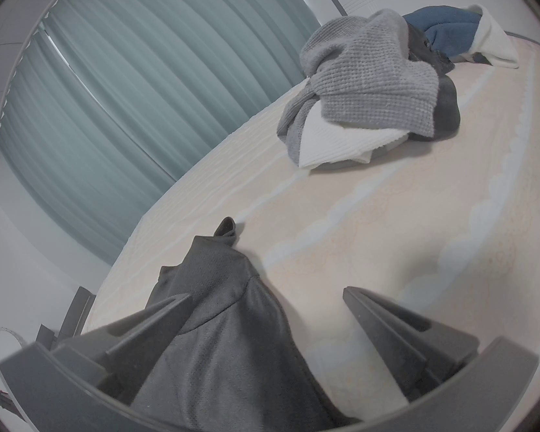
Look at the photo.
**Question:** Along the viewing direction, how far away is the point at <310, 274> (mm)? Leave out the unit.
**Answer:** 98

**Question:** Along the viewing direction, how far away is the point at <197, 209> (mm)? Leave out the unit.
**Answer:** 310

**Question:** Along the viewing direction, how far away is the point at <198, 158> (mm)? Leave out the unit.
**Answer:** 1202

